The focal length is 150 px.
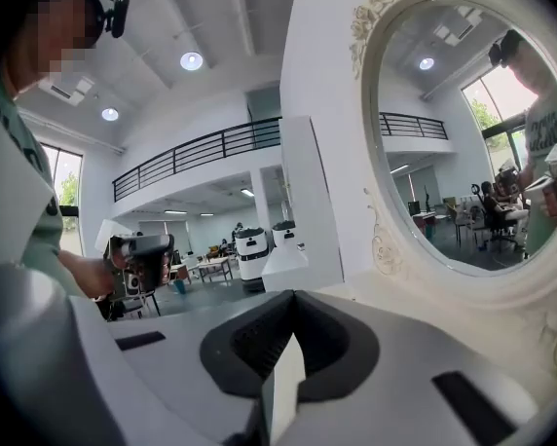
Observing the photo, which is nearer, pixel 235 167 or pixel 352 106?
pixel 352 106

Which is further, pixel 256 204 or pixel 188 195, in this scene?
pixel 188 195

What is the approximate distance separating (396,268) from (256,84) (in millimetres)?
4777

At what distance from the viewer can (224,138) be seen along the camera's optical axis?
10.919 feet

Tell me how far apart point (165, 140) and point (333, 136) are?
4724mm

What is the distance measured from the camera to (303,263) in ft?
3.717

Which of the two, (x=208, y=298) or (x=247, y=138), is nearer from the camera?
(x=208, y=298)

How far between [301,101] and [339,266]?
58.66 inches

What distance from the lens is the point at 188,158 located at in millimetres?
3349

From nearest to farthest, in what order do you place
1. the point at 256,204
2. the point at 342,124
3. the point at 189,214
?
the point at 342,124
the point at 256,204
the point at 189,214

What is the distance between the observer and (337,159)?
0.704 meters

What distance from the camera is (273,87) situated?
10.391 ft

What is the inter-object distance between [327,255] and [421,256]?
30.92 inches

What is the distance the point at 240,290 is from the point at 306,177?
2.483m

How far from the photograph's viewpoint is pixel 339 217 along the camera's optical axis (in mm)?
903

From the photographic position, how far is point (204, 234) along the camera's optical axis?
193.14 inches

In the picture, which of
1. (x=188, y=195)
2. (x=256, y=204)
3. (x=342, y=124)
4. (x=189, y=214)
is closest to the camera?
(x=342, y=124)

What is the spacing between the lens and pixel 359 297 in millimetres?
381

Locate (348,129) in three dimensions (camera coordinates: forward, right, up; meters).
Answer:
(0.494, 0.277, 0.384)

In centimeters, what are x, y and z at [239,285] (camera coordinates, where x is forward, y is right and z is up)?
(289.8, -82.8, -129.6)

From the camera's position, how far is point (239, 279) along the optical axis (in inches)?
127.47

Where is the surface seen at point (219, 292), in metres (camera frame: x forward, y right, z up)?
(2.722, -1.191, -1.386)

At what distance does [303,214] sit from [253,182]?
2.407 metres
